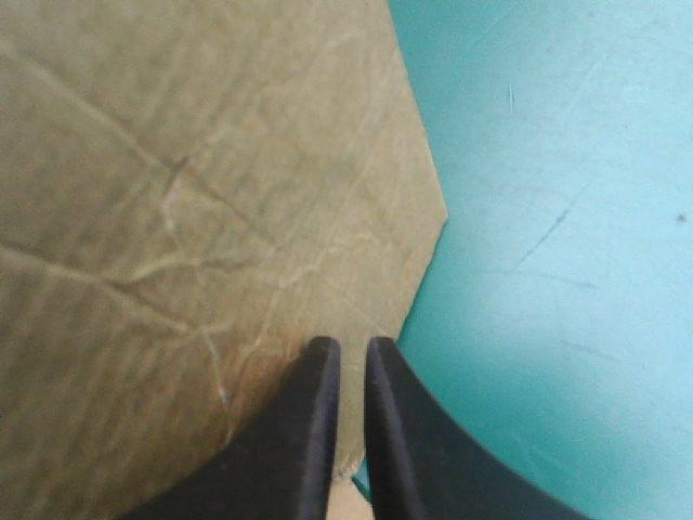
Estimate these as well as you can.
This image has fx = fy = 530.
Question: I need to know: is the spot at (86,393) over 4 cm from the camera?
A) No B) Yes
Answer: B

